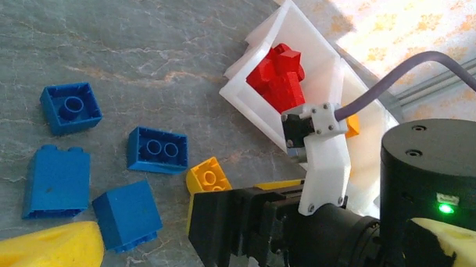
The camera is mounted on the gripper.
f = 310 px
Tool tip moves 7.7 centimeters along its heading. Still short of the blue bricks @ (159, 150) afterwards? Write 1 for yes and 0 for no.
1

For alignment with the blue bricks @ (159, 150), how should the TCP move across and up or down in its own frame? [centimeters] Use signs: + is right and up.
-7.8, -6.4

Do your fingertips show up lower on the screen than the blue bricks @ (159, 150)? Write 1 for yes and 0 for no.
1

